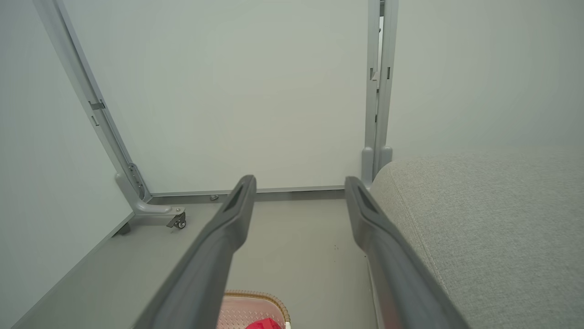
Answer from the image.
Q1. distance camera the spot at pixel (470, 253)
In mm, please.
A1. 255 mm.

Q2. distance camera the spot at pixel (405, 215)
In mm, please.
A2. 357 mm.

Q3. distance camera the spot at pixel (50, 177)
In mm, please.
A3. 602 mm.

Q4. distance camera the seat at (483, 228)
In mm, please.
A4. 274 mm.

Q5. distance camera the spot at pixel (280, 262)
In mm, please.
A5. 688 mm.

